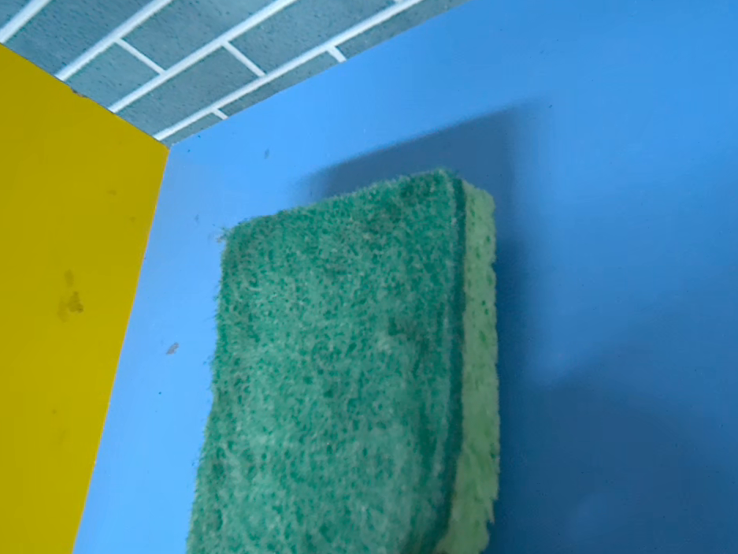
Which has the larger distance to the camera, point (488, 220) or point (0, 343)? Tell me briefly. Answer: Looks like point (0, 343).
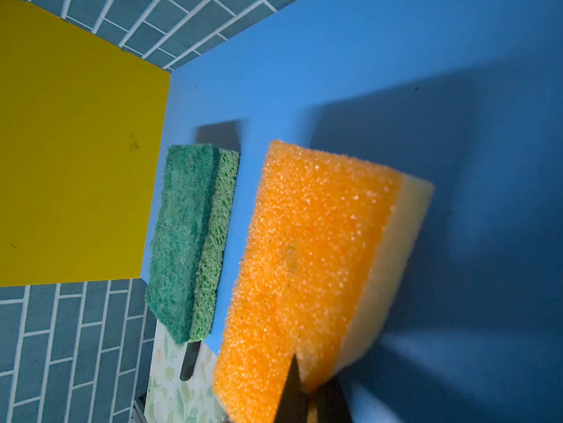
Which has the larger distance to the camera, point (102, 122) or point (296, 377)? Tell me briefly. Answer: Looks like point (102, 122).
